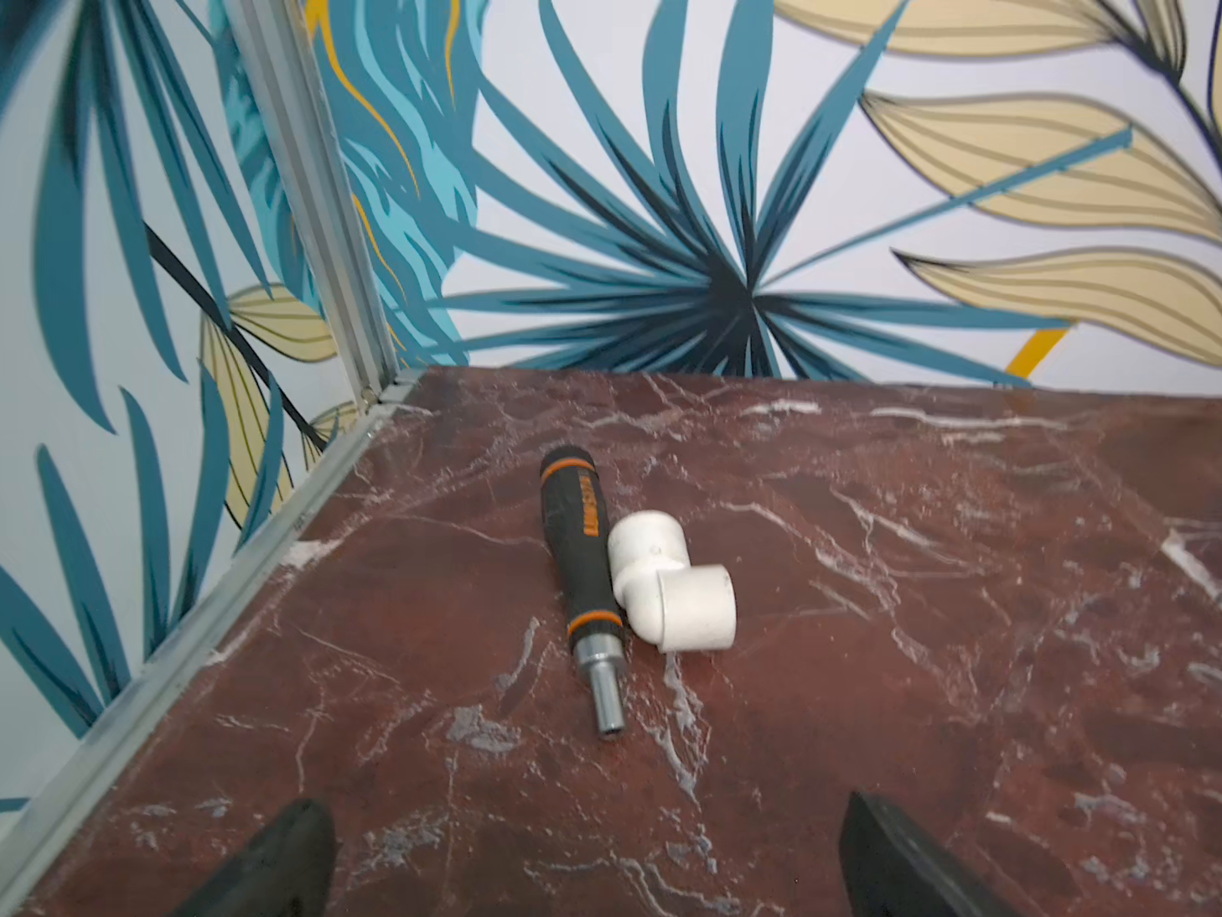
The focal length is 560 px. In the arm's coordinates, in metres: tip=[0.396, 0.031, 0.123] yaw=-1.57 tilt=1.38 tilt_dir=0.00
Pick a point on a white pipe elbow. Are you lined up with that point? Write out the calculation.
White pipe elbow: at (679, 602)
Spot straight below the gripper: below the image
Error right in the image: about 0.039 m
Error up in the image: about 0.118 m
Image right, in the arm's axes = (cos(yaw), sin(yaw)) = (cos(-1.57), sin(-1.57)) = (0.001, -1.000)
Image up, in the arm's axes = (-sin(yaw), cos(yaw)) = (1.000, 0.001)
Move = error right * image right + error up * image up = 0.039 * (0.001, -1.000) + 0.118 * (1.000, 0.001) = (0.118, -0.039) m
Goal = tip + move = (0.396, 0.031) + (0.118, -0.039) = (0.514, -0.008) m
Length of the move = sqrt(0.118^2 + (-0.039)^2) = 0.124 m
Lined up (within 0.02 m)? 0.124 >= 0.02, so no
